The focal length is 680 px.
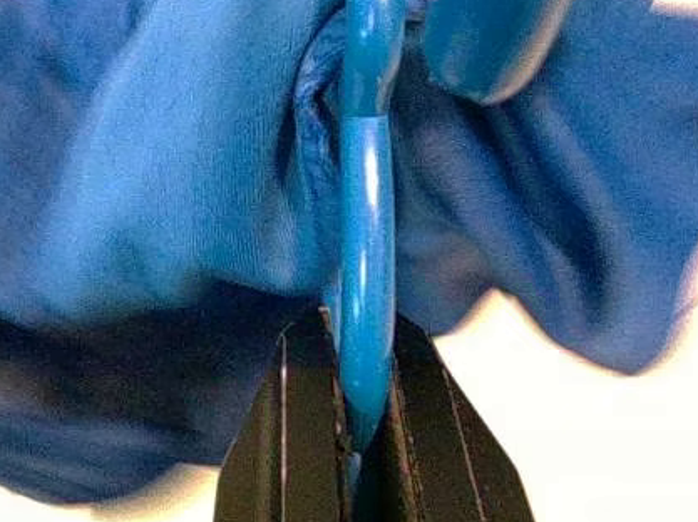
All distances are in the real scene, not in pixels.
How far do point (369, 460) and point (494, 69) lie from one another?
0.058 meters

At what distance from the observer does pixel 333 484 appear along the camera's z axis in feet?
0.234

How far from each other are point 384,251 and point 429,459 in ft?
0.082

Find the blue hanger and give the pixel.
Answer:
(367, 176)

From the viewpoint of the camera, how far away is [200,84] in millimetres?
99

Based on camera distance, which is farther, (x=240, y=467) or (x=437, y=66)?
(x=437, y=66)

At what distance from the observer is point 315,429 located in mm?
76

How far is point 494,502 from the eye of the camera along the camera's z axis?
0.235 ft

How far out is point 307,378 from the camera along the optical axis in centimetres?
8.2

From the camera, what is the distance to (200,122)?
0.098m

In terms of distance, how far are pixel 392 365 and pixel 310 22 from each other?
0.051 meters

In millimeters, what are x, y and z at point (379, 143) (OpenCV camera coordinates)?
(4, -15, 86)

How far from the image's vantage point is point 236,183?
99 mm

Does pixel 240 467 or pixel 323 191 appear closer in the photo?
pixel 240 467

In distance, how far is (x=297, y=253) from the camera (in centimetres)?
10.5

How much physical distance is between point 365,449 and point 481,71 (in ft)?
0.184

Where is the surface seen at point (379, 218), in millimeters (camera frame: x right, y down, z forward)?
(4, -5, 85)
